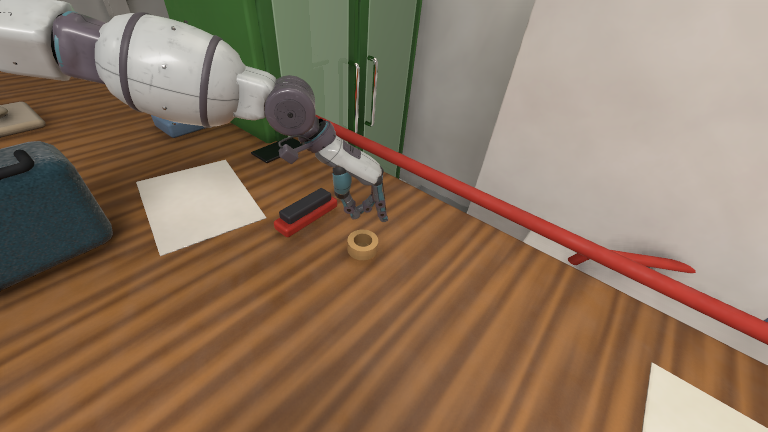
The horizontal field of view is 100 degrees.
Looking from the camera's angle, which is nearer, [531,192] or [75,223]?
[75,223]

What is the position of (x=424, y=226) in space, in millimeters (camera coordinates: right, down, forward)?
(98, 25, 783)

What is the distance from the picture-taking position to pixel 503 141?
34.42 inches

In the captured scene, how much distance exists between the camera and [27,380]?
464mm

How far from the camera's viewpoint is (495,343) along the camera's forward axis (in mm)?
565

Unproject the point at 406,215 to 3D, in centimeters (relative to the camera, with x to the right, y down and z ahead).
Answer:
(5.6, -0.1, 81.0)

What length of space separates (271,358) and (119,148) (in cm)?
83.9

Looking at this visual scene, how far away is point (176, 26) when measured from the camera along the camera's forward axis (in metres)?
0.44

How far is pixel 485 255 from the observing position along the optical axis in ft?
2.38

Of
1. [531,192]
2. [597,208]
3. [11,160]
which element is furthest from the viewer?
[531,192]

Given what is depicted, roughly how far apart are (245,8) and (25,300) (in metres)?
0.75

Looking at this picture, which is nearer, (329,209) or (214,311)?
(214,311)

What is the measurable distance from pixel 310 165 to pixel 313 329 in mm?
529

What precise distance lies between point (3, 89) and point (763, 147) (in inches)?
85.35

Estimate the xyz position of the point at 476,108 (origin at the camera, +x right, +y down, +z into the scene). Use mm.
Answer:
(453, -527, 1581)

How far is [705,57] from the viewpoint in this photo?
1.873 ft

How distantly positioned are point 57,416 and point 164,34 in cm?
53.2

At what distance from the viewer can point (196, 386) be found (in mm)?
476

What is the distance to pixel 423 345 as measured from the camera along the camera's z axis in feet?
1.81

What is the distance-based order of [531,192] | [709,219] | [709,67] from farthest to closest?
[531,192], [709,219], [709,67]

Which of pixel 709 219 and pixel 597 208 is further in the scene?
pixel 597 208

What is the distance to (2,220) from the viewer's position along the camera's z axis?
0.51 meters

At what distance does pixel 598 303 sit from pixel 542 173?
1.152ft
